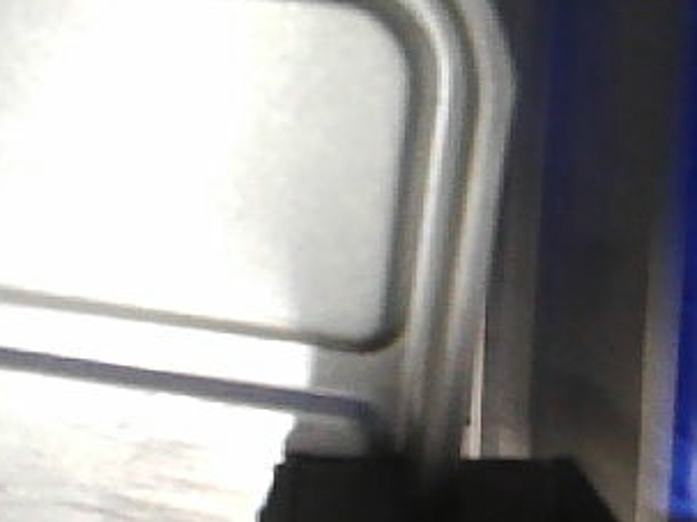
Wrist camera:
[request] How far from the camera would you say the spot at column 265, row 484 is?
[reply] 12.6 cm
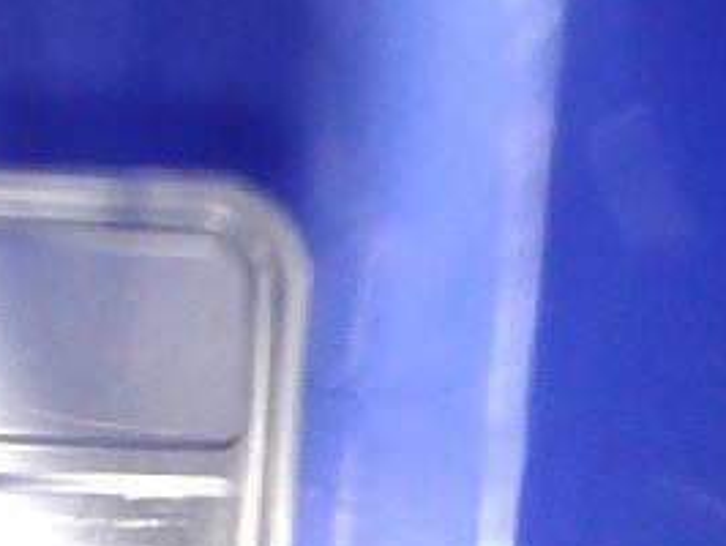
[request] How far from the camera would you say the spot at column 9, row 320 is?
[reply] 24.1 cm
